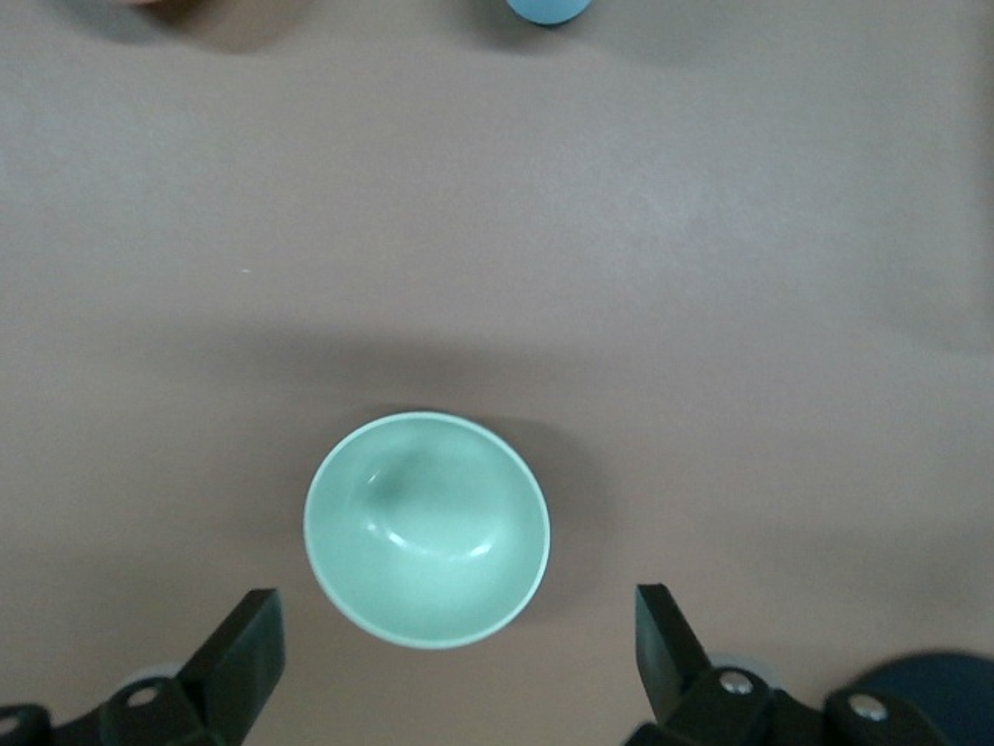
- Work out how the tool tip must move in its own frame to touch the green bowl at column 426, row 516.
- Left: 1.3 inches / down: 2.1 inches / forward: 8.2 inches
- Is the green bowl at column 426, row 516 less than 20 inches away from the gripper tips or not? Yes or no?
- Yes
